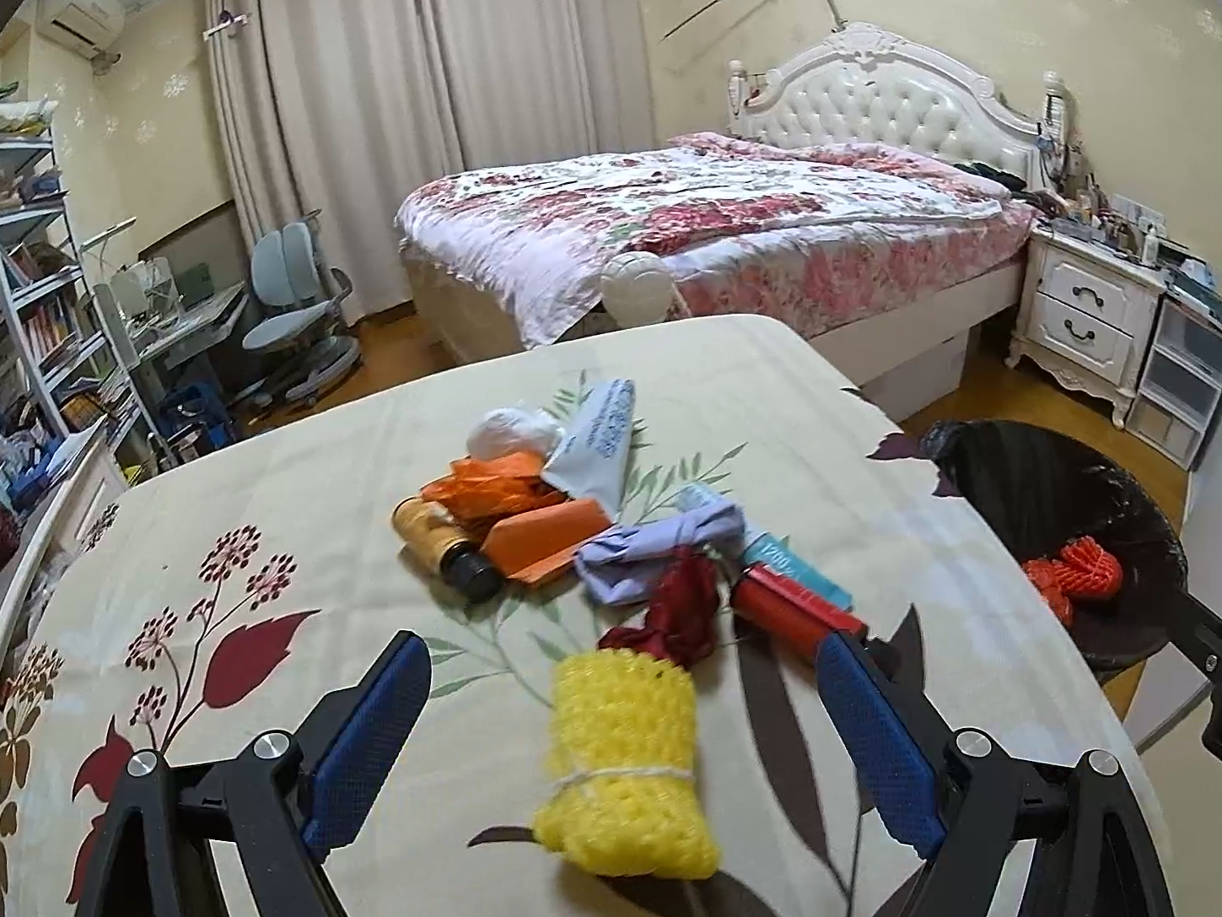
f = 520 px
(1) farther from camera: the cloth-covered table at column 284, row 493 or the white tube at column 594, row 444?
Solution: The cloth-covered table lies farther out.
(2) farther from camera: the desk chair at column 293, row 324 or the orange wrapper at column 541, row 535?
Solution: The desk chair lies farther out.
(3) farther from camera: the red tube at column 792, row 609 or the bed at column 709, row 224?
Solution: The bed lies farther out.
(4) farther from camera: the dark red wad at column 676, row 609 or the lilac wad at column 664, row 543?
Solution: The lilac wad lies farther out.
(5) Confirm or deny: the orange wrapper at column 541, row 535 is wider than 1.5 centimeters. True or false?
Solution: True.
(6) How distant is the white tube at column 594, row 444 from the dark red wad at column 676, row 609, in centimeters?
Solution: Best guess: 11.6 centimeters.
